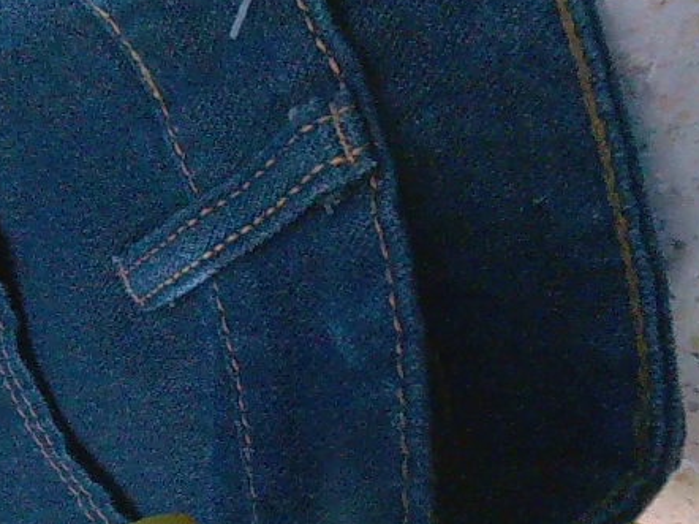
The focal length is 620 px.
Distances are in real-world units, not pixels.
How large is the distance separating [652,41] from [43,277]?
0.409 ft

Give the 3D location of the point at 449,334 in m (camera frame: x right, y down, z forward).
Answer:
(0.015, 0.011, 0.092)

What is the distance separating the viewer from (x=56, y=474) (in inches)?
6.20

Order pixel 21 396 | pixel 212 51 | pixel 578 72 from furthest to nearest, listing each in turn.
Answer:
pixel 21 396 > pixel 212 51 > pixel 578 72

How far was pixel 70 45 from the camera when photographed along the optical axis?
0.114 meters

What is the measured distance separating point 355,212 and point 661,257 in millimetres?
44

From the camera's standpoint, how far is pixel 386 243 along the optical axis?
0.092 meters

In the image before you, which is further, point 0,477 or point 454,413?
point 0,477

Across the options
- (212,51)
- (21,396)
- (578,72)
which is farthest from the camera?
(21,396)

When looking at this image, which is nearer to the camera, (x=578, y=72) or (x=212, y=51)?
(x=578, y=72)

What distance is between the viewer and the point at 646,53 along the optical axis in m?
0.078

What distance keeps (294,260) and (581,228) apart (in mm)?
45

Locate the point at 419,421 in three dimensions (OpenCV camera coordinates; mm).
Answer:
(11, 24, 92)

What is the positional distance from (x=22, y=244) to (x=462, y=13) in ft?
0.351

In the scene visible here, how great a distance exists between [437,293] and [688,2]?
48mm

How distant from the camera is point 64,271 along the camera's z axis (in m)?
0.134

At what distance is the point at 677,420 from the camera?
0.278 ft

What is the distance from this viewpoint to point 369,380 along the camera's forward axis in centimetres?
9.7

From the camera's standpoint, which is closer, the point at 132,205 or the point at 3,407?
the point at 132,205

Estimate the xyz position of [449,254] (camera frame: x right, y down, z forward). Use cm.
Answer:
(1.5, -0.1, 9.0)

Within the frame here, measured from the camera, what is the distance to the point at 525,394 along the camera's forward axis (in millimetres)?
89

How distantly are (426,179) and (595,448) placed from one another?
0.045 metres

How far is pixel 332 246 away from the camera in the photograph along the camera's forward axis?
0.320 feet
